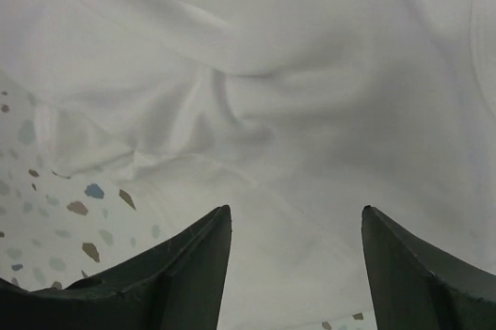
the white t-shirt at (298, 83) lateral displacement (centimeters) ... 0.1 to the right
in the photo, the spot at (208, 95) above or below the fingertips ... above
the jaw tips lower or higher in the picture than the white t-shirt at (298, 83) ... lower
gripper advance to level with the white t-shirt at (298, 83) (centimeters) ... 9.1
